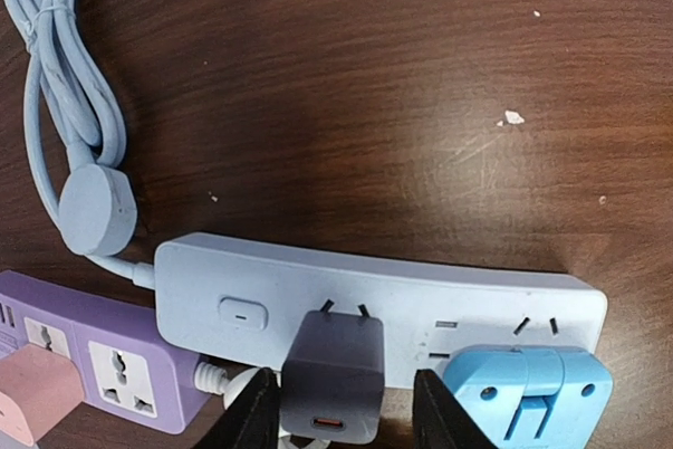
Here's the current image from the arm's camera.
<question>If a tracker's offset is estimated x minus true x (rightward positive), and it put the estimate on the white plug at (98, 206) when the truth was the socket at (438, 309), is the offset positive or negative?</question>
<answer>negative</answer>
<question>Setting something down next to the socket but not between the socket and the white plug, which side of the socket should it go, right or left?</question>
<answer>right</answer>
<question>If the image were displayed upside down on a monitor, which of the white plug or the socket would a viewer see further down the screen?</question>
<answer>the white plug</answer>
